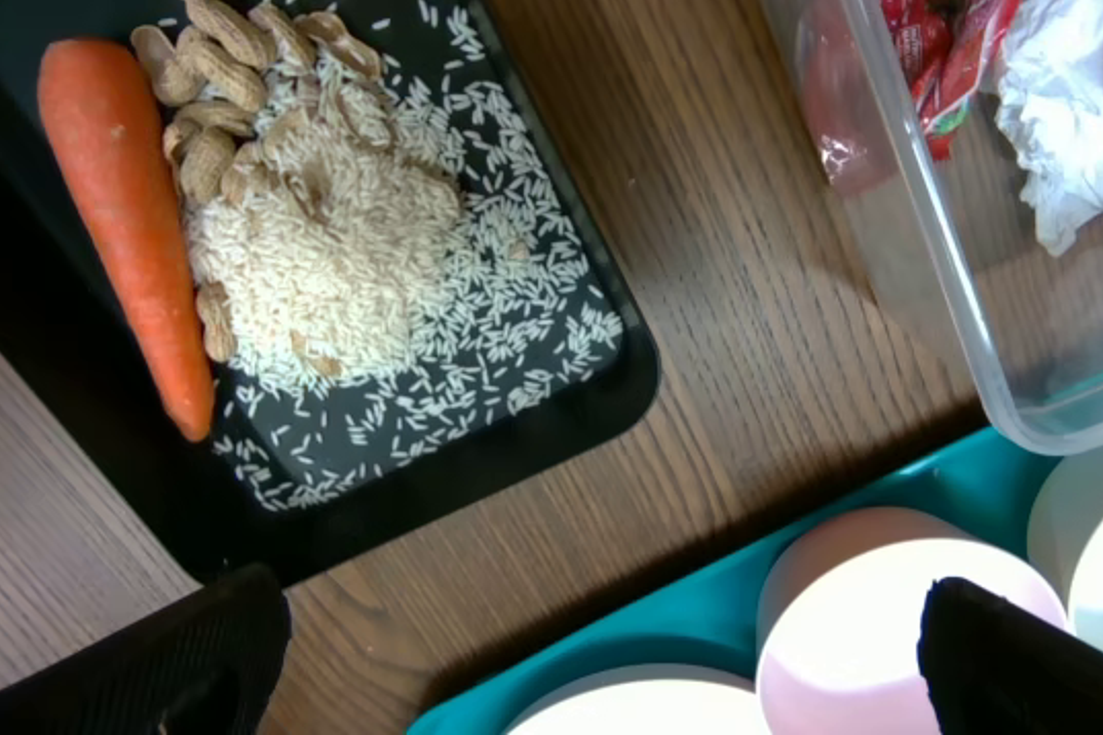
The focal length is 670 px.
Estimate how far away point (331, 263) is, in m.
0.228
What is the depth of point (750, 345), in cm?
26.2
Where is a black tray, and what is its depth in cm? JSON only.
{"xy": [25, 282], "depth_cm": 22.4}
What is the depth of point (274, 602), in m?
0.092
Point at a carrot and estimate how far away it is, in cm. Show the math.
Position in the image: (95, 91)
Edge pixels: (74, 39), (206, 435)
Size in the image = sqrt((206 - 74)^2 + (435 - 39)^2) = 417 px
Real size: about 13.3 cm
Distance = focal length * real size / size in the image = 670 * 13.3 / 417 = 21.4 cm
